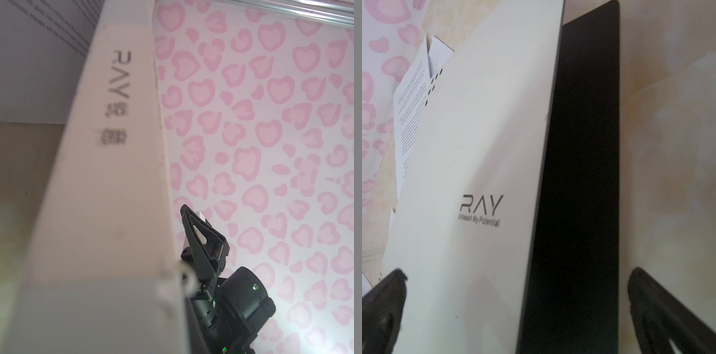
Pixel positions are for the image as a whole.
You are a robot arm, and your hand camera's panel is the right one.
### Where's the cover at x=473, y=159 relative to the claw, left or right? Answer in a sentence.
To bring the tool in line with the cover at x=473, y=159, nudge it left.

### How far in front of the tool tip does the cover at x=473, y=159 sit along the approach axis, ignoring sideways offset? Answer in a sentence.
Depth-wise, along the approach, the cover at x=473, y=159 lies in front of the fingers by 8.5 centimeters.

